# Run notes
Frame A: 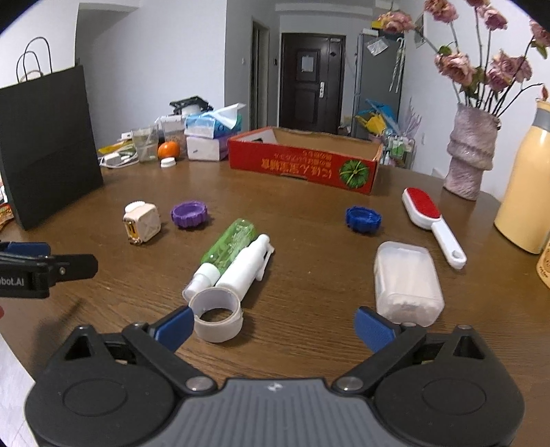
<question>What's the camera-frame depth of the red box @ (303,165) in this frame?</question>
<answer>approximately 0.502 m</answer>
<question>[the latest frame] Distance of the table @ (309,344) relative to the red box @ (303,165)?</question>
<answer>approximately 0.387 m</answer>
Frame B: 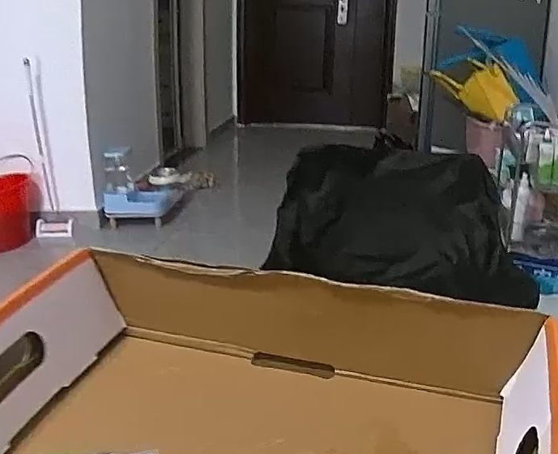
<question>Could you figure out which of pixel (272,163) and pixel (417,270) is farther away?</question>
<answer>pixel (272,163)</answer>
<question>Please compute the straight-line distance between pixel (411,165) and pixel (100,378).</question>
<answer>approximately 1.119 m</answer>
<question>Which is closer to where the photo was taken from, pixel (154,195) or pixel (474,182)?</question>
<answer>pixel (474,182)</answer>
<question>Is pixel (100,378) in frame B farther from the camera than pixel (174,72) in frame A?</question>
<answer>no</answer>
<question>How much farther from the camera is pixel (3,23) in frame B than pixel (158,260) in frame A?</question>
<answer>2.193 m</answer>
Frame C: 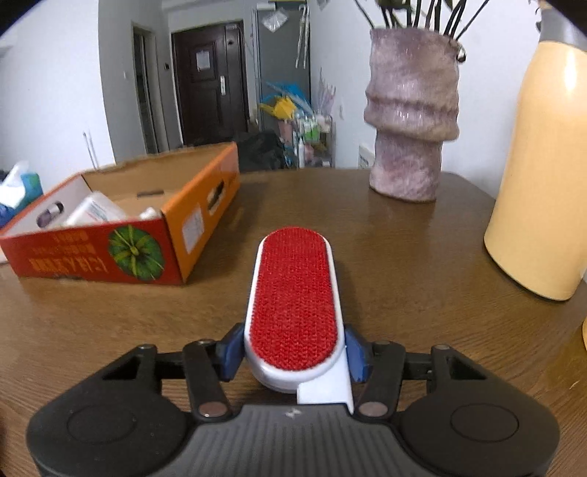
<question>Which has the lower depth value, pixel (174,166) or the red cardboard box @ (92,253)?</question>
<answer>the red cardboard box @ (92,253)</answer>
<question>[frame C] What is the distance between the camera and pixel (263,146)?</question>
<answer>approximately 1.328 m</answer>
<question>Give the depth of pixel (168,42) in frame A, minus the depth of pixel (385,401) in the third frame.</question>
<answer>2.102 m</answer>
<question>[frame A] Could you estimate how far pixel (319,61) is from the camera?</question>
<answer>approximately 3.730 m</answer>
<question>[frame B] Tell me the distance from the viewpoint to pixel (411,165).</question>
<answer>approximately 1.403 m</answer>
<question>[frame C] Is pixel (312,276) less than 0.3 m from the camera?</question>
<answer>yes</answer>
